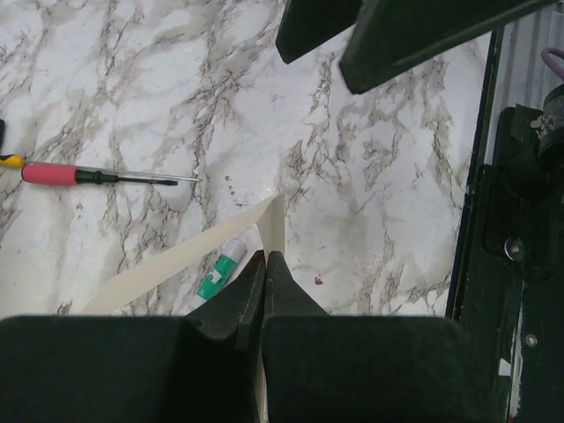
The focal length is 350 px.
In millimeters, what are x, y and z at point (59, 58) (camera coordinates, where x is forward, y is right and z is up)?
(441, -292, 203)

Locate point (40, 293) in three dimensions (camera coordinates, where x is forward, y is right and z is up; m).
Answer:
(0.353, -0.253, -0.081)

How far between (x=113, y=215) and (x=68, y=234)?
5.1cm

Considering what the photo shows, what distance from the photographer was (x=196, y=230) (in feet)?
1.25

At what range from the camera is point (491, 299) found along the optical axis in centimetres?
37.4

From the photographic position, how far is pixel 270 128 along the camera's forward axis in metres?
0.43

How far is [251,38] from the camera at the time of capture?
0.47 meters

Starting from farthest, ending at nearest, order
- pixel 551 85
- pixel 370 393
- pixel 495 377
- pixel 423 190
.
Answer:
pixel 551 85
pixel 423 190
pixel 495 377
pixel 370 393

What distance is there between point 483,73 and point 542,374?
0.38 metres

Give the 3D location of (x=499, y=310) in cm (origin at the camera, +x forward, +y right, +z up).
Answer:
(37.0, 23.2, -10.3)

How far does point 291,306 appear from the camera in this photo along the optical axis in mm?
87

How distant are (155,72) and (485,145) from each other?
0.43 m

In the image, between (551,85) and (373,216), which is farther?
(551,85)

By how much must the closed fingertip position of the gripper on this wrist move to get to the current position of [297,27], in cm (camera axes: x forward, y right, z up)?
(2.5, 1.3, 11.4)

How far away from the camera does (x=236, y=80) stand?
0.45 m

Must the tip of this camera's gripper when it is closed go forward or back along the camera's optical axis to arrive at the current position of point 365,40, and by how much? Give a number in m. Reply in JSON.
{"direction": "back", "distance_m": 0.046}

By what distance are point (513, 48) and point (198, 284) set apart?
0.53 metres

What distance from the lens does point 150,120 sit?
421 millimetres

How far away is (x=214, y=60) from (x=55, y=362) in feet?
1.57

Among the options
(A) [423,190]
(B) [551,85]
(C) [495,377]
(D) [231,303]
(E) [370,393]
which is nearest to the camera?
(E) [370,393]

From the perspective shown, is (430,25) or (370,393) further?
(430,25)

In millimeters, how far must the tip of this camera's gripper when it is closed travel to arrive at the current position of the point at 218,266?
214

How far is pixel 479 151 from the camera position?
1.417 ft

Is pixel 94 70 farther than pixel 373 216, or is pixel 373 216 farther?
pixel 94 70

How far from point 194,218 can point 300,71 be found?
238mm

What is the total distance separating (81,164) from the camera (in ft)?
1.31

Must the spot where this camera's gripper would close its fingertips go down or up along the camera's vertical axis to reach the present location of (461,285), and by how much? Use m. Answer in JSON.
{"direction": "down", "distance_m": 0.058}
